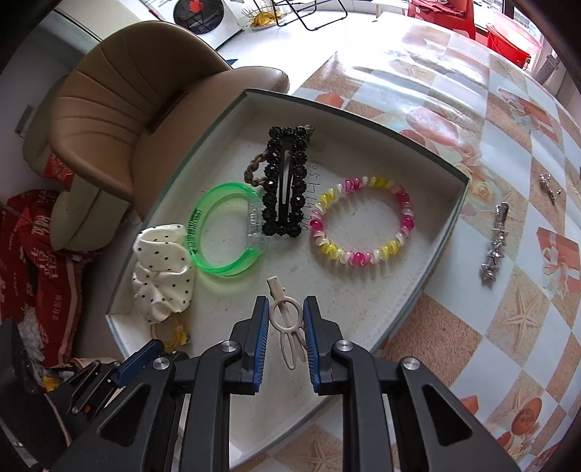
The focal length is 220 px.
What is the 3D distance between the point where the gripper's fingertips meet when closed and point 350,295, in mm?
45

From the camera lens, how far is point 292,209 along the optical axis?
15.2cm

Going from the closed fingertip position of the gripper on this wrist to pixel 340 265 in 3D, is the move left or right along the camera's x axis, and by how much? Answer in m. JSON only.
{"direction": "right", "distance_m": 0.037}

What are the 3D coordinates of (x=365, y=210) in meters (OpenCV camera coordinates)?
(0.057, -0.027, 0.149)

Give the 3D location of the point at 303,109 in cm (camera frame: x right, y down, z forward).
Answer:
(1.5, -11.4, 15.8)

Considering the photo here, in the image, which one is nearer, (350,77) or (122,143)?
(350,77)

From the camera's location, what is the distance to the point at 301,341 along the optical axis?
0.121m

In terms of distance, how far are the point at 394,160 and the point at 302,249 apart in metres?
0.095

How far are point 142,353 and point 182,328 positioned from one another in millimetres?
45

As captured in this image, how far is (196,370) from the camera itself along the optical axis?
2.56 inches

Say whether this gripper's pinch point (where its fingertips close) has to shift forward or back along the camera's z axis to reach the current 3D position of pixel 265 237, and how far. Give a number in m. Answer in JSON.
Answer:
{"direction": "forward", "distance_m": 0.034}

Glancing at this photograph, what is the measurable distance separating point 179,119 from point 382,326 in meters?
0.612

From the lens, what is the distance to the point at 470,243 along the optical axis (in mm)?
122

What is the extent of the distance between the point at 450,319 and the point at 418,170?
106 mm

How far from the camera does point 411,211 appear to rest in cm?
13.4

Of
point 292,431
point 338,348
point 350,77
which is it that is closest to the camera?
point 338,348

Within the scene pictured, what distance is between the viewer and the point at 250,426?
14.6 centimetres

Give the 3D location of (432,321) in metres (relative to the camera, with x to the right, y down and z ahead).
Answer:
(0.101, 0.050, 0.123)

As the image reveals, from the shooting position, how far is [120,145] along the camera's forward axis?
0.504 meters

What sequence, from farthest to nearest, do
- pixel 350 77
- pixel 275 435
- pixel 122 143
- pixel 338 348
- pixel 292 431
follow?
pixel 122 143, pixel 350 77, pixel 275 435, pixel 292 431, pixel 338 348

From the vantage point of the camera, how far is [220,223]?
18.8 centimetres

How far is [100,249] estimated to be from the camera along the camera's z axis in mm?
1130

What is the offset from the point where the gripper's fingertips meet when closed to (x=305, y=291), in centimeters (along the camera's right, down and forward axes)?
(1.3, -0.7, 2.4)

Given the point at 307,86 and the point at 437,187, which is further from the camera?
the point at 307,86

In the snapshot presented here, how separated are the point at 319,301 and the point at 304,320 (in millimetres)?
39

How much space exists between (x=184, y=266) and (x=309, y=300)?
0.105 meters

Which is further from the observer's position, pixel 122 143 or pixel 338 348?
pixel 122 143
